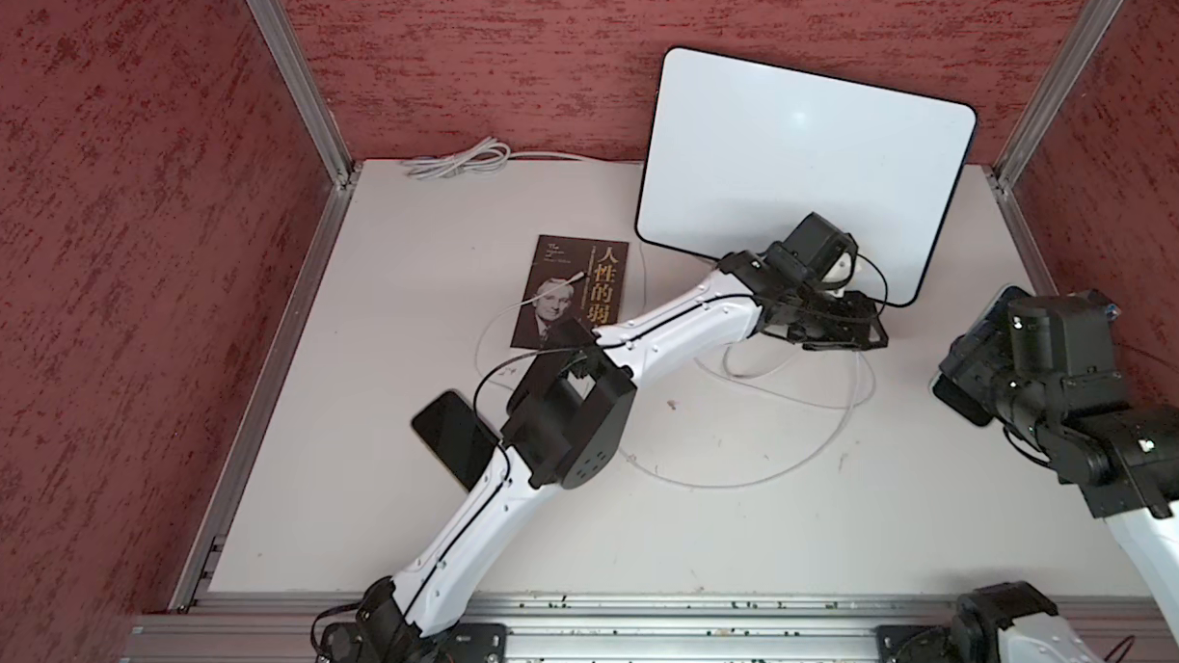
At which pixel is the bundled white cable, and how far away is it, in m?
(484, 155), 1.224 m
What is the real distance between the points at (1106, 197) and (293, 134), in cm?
125.0
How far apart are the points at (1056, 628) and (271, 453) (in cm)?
90.0
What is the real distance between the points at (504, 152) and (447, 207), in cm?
13.7
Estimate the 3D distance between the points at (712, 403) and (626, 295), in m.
0.21
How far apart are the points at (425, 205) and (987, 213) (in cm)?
96.0
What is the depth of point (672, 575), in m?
0.81
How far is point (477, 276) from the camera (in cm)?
109.0
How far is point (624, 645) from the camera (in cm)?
77.0
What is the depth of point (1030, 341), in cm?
55.2
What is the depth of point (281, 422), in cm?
92.9
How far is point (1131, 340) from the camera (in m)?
0.97
